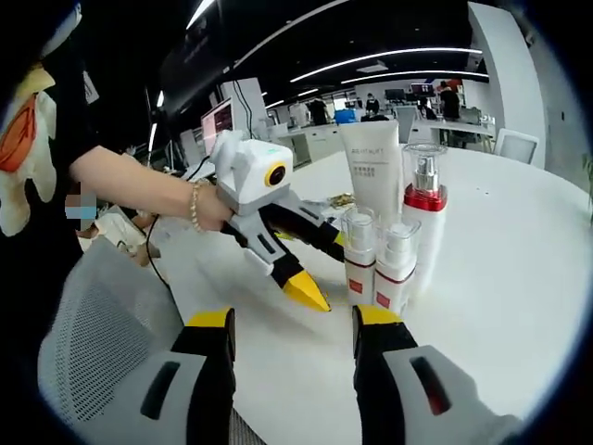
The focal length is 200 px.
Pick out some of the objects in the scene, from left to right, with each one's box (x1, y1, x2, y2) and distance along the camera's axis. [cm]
1. beaded bracelet: [190, 179, 210, 232], 22.4 cm
2. computer monitor: [201, 98, 233, 156], 68.1 cm
3. blue box: [334, 108, 357, 124], 250.3 cm
4. white squeeze tube: [340, 121, 403, 222], 15.8 cm
5. white squeeze tube: [342, 206, 376, 305], 14.2 cm
6. white squeeze tube: [373, 220, 421, 317], 12.2 cm
7. computer monitor: [385, 89, 406, 101], 396.1 cm
8. red and white bottle: [402, 144, 448, 298], 13.2 cm
9. computer monitor: [410, 83, 435, 96], 326.2 cm

